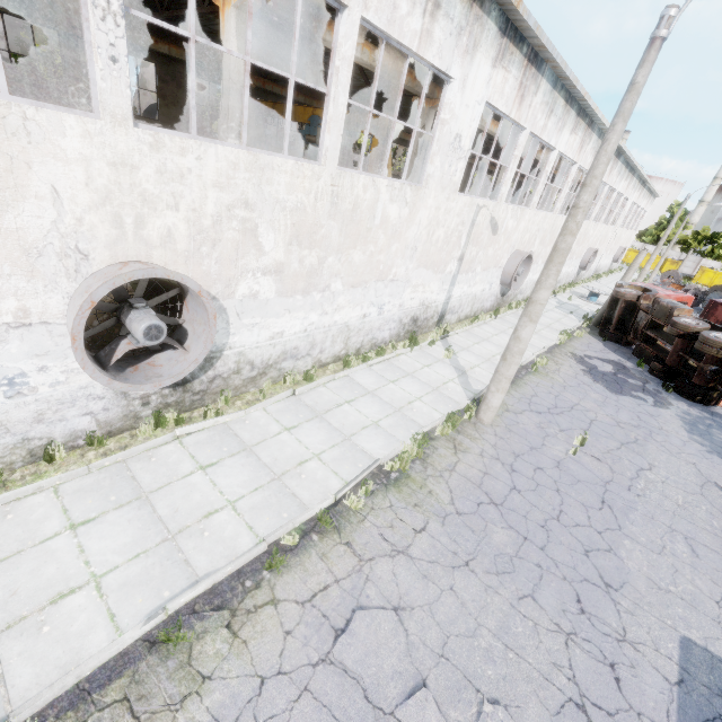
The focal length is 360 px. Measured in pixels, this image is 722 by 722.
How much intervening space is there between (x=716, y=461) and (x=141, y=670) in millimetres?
14995

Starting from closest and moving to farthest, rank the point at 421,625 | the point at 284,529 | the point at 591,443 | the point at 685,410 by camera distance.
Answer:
the point at 421,625 < the point at 284,529 < the point at 591,443 < the point at 685,410

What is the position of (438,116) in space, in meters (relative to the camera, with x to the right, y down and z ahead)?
(2.13, -6.74, 9.96)

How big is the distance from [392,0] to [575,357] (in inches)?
586

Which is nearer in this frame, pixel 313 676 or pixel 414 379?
pixel 313 676

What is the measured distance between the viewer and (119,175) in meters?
5.27

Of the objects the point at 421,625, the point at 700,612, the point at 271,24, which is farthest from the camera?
the point at 271,24

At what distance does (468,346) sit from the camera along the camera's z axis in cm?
1495

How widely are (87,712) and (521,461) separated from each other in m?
8.74

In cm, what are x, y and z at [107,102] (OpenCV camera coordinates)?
(-339, -346, 483)

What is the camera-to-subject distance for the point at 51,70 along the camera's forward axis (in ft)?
70.1

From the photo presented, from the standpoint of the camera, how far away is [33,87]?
21.4 m

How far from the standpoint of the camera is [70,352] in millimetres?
5867

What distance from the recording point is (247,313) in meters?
8.08

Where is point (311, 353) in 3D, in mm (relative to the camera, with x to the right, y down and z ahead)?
(-1411, -211, 10383)

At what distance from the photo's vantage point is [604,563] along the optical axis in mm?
6859

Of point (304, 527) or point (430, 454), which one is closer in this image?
point (304, 527)

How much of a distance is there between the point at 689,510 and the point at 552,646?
242 inches

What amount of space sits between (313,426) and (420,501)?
2.95 m

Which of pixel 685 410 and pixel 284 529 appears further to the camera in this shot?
pixel 685 410

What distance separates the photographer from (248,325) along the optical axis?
27.1 ft

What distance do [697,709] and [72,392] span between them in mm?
10606

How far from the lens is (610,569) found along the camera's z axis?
678 centimetres
